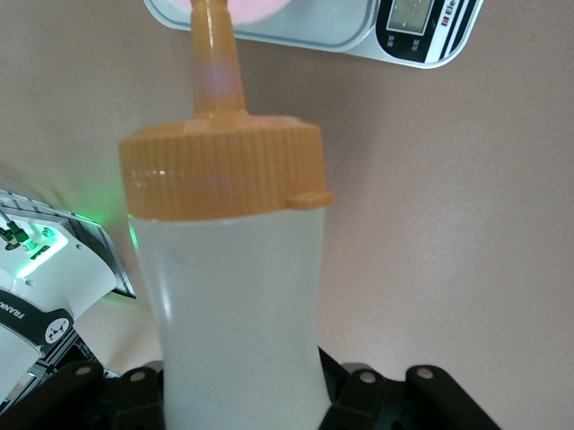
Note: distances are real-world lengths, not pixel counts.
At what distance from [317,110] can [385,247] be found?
15.1 centimetres

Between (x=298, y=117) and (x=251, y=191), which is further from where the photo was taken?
(x=298, y=117)

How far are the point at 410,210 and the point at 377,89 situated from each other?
0.110m

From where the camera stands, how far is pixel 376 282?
1.232 ft

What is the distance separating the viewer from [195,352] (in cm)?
8.5

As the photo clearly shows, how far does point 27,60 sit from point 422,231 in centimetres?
41.2

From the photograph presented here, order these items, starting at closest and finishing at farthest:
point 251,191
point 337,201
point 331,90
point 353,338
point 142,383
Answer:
point 251,191, point 142,383, point 331,90, point 337,201, point 353,338

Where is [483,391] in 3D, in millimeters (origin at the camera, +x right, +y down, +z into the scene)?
(250, 224, 441)

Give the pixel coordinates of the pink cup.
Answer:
(240,8)

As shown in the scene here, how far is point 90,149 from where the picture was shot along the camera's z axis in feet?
1.287

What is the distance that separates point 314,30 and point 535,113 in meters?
0.151

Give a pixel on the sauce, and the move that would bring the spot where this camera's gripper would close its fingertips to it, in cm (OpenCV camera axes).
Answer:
(235, 296), offset (-0.2, -4.1, -8.2)

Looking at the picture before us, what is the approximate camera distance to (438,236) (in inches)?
12.15

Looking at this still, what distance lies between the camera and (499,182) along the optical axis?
25.8 cm

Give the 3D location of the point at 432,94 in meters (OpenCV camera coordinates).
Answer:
(0.097, -0.083, 0.234)

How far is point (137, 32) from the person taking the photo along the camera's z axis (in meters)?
0.277

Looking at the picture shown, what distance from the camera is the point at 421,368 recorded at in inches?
4.13

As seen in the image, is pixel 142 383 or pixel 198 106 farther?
pixel 198 106

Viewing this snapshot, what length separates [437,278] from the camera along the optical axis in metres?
0.342
